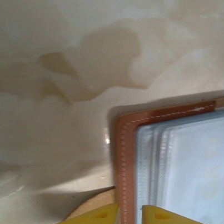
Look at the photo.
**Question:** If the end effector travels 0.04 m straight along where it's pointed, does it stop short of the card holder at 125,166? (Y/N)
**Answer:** N

